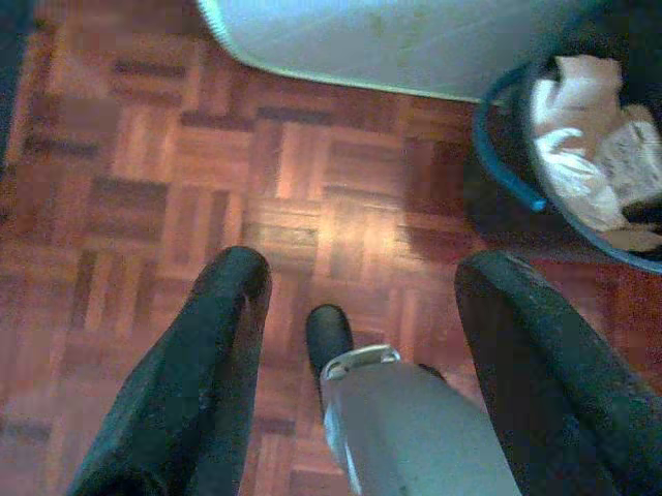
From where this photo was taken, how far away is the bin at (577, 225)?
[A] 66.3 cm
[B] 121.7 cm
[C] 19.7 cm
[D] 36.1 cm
D
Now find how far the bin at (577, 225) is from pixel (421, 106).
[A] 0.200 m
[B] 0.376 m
B
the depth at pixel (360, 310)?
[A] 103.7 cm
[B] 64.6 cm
B
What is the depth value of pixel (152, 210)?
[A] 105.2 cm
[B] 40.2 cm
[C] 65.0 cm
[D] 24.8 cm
C
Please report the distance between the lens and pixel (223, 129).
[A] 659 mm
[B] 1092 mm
A
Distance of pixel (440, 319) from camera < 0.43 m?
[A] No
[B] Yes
A
